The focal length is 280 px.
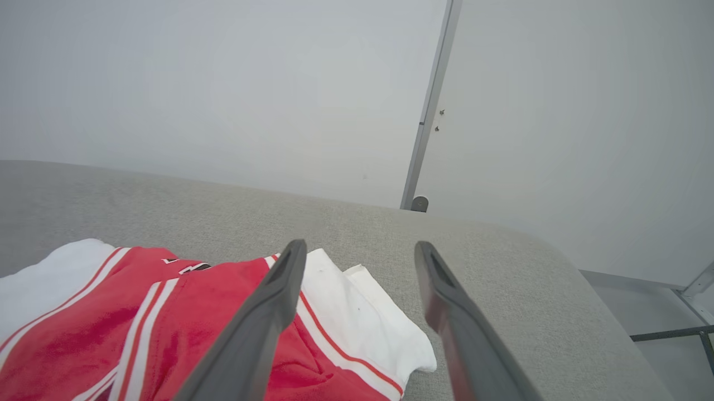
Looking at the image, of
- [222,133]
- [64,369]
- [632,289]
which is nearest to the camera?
[64,369]

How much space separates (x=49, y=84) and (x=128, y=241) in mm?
655

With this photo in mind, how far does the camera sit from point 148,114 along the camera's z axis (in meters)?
0.65

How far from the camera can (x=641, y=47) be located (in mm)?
527

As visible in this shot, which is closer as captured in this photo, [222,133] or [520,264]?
[520,264]

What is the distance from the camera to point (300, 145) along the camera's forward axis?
0.66m

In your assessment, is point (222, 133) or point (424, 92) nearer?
point (424, 92)

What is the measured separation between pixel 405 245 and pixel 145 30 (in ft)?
2.17

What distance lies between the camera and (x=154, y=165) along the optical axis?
28.71 inches

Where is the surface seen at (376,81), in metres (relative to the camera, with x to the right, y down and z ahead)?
(0.041, -0.241, 0.564)

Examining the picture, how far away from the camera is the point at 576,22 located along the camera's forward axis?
0.52m

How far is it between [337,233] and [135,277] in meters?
0.22

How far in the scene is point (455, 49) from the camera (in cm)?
57.1

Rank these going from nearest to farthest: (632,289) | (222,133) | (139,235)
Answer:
(139,235), (222,133), (632,289)

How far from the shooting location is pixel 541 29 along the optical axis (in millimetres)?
536

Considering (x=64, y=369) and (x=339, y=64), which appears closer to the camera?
(x=64, y=369)

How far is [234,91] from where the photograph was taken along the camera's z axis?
60.1 cm

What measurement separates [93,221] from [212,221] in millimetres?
146

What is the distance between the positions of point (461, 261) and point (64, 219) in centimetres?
51.2

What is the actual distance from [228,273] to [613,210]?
0.93m

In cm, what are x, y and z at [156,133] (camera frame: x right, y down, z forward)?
(-49.4, -16.6, 67.7)

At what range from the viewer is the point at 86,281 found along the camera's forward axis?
0.845 ft

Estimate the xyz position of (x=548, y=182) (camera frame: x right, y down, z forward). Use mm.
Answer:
(492, -46, 704)
